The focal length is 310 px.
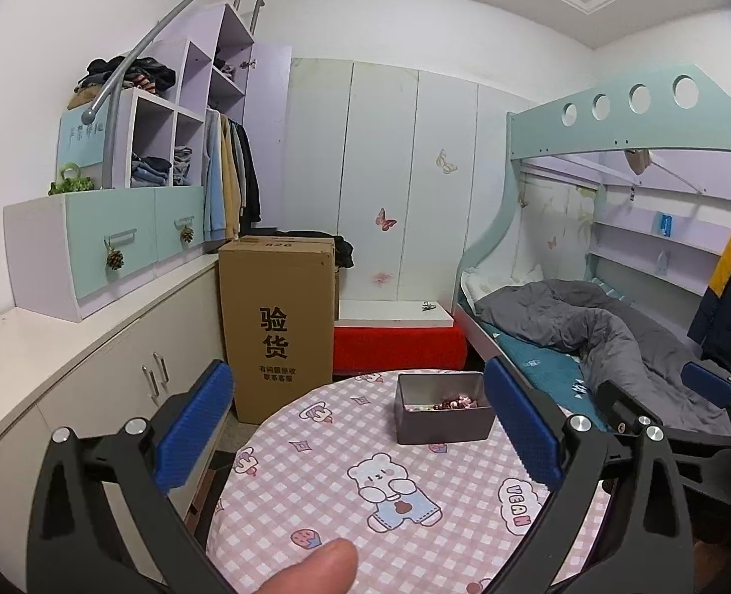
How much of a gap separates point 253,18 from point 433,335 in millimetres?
2139

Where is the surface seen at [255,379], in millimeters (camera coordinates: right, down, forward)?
(-460, 354, 1216)

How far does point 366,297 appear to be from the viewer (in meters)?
1.883

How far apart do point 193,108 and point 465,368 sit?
198.2 cm

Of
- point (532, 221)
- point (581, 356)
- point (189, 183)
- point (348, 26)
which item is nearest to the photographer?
point (189, 183)

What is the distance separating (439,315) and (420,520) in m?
1.461

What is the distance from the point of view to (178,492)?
0.695m

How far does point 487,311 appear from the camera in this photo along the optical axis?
5.053 ft

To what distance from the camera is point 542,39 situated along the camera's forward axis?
137.3 centimetres

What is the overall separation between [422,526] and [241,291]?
1004 mm

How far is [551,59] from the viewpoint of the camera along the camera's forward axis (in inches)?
56.36

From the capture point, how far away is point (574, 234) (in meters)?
1.844

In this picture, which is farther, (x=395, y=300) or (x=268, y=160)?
(x=395, y=300)

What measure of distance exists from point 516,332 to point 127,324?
150.2 centimetres

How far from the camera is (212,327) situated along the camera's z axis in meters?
1.057

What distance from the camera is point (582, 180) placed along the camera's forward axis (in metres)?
1.698

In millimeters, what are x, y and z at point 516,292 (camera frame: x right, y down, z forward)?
(861, -11, 1624)

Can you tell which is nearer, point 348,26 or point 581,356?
point 581,356

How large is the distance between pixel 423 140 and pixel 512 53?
1.001 meters

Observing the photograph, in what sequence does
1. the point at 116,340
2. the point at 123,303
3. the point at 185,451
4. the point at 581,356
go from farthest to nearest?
the point at 581,356 > the point at 123,303 > the point at 116,340 > the point at 185,451

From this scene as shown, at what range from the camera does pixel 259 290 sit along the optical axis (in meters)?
1.090

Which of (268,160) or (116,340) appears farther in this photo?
(268,160)

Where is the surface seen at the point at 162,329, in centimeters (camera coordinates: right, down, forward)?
(-54.9, 9.8, 71.0)
